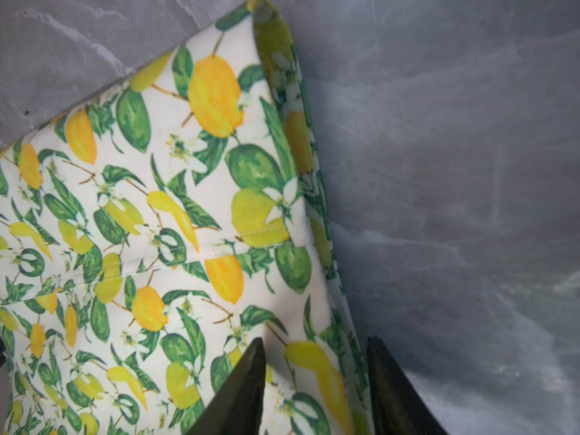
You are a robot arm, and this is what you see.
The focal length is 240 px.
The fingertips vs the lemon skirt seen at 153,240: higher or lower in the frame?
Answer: In the frame, the fingertips appear lower than the lemon skirt seen at 153,240.
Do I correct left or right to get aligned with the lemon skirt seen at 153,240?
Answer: Looks like left.
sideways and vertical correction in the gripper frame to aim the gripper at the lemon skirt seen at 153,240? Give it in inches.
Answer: Go 2.9 in left and 1.0 in up.
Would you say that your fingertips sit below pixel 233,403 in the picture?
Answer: No.
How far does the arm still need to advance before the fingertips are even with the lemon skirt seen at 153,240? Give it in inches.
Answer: 1.4 in forward.
